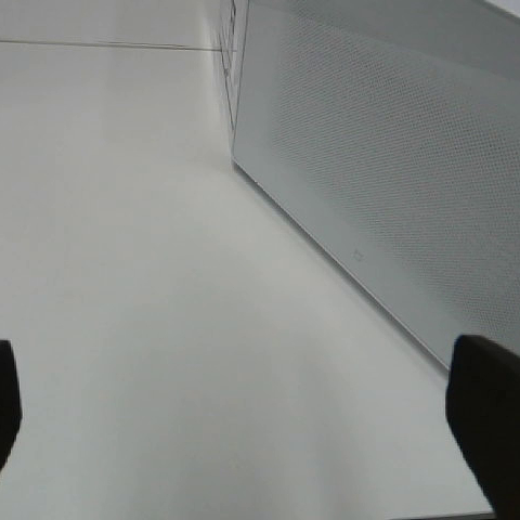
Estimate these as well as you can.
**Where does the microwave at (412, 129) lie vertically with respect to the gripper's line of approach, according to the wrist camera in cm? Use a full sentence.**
The up/down offset of the microwave from the tool axis, in the end effector's frame, is 1.9 centimetres up.

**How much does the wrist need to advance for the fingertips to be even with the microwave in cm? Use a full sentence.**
The forward offset of the microwave from the gripper's fingertips along the gripper's axis is 21.6 centimetres.

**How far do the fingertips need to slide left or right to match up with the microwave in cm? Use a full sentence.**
Measured left/right from the fingertips, the microwave sits 10.8 centimetres right.

